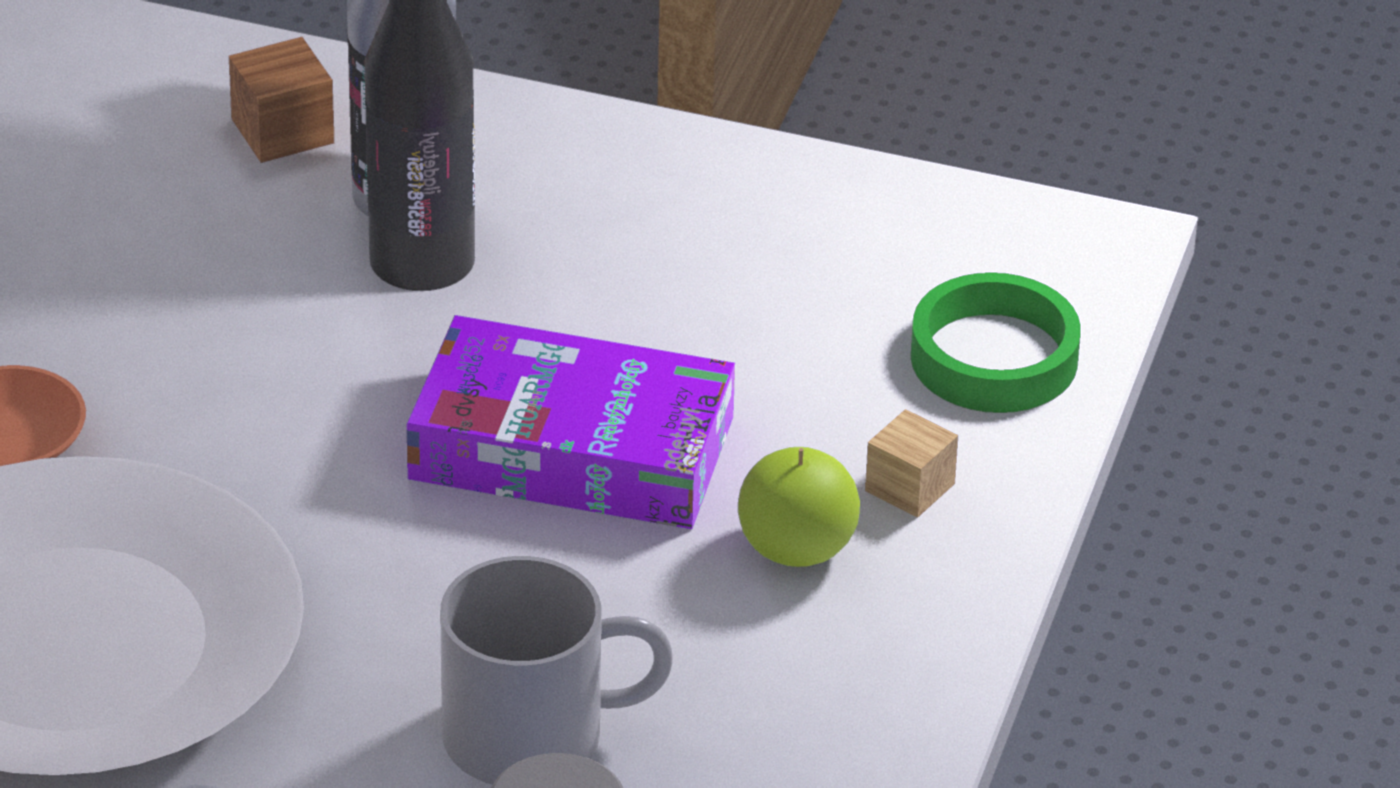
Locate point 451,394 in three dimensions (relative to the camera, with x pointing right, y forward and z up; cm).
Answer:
(-13.4, 283.4, 0.0)

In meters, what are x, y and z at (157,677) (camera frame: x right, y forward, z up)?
(-0.280, 2.714, -0.146)

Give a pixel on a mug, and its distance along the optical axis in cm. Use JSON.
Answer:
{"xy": [530, 664], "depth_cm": 260.9}

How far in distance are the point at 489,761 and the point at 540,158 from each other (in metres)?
0.517

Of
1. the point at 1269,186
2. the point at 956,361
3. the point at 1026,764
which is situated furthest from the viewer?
the point at 1269,186

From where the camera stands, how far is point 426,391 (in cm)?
283.5

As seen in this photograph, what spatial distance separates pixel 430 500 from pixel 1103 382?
0.383m

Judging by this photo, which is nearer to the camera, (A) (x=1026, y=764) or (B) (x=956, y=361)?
(B) (x=956, y=361)

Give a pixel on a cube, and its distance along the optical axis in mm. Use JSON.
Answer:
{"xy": [281, 99], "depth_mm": 3028}

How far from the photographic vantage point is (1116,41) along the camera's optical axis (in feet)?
15.418

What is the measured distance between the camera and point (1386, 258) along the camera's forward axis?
447.1 centimetres

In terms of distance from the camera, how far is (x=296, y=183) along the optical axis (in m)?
3.037

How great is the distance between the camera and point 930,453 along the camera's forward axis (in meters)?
2.814

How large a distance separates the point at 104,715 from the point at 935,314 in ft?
1.772

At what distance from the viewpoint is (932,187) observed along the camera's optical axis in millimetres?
3046

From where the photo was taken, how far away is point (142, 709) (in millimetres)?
2696

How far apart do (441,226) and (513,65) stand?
1.727 m

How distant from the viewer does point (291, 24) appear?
15.398 feet

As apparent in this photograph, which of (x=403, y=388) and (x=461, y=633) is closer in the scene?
(x=461, y=633)
